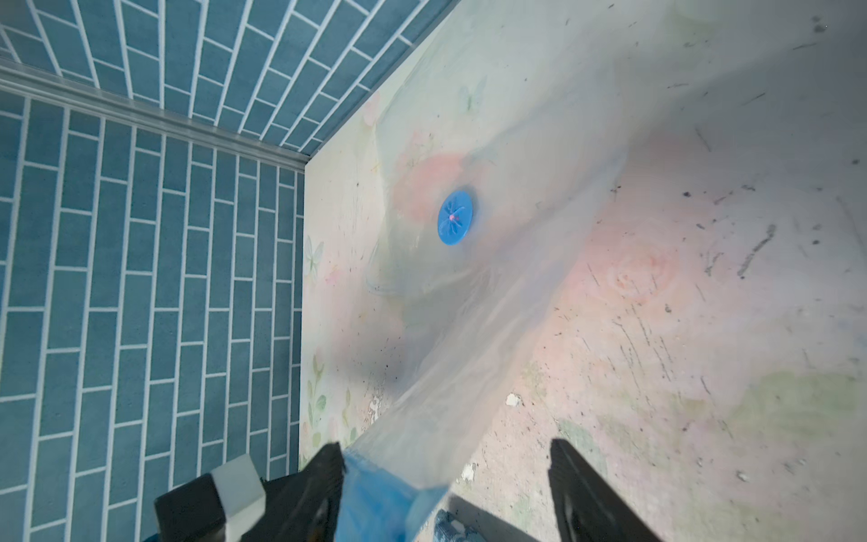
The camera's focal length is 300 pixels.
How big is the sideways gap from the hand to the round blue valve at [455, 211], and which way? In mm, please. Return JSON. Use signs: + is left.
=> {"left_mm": -18}
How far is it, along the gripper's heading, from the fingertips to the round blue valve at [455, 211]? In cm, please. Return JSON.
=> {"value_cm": 26.8}
